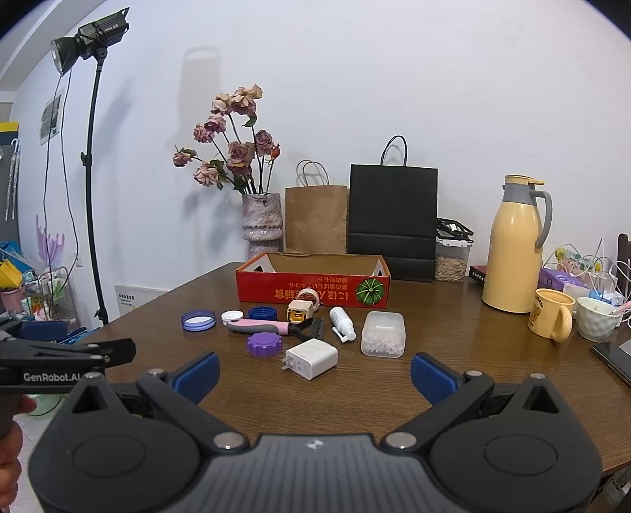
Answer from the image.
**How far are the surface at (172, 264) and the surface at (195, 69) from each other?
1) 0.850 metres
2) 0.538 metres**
1

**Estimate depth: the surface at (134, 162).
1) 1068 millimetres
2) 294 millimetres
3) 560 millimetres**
1

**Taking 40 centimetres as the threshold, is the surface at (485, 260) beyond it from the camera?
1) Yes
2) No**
1

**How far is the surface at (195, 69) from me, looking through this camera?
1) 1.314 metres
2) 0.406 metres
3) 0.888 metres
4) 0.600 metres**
3

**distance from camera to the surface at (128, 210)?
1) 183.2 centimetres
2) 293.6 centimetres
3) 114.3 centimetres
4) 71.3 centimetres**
3

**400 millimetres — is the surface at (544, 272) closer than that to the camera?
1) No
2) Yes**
1

